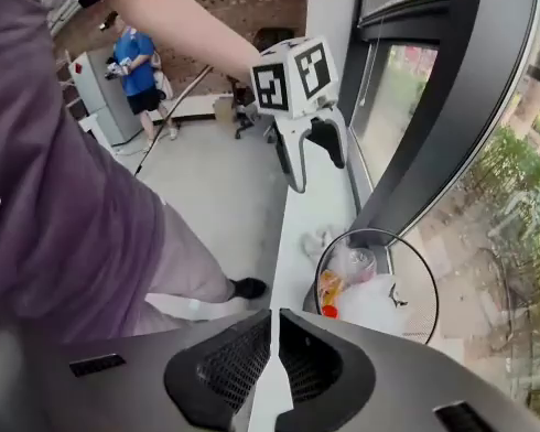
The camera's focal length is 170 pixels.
Prompt: What's the range from the camera to the spot at pixel [289, 322], in metres?
Response: 0.085 m

Prompt: What's the range from the camera to the spot at pixel [301, 279], in metres?
Response: 0.436 m

Prompt: What's the range from the camera to the spot at pixel [312, 164], in metres?
Response: 0.762 m

Prompt: What's the range from the camera to the spot at pixel [389, 194], in metres?
Response: 0.334 m

Prompt: What's the range from the camera to the spot at pixel [315, 93], in metres?
Response: 0.168 m

Prompt: What's the range from the camera to the spot at pixel [343, 214], in metres?
Response: 0.587 m

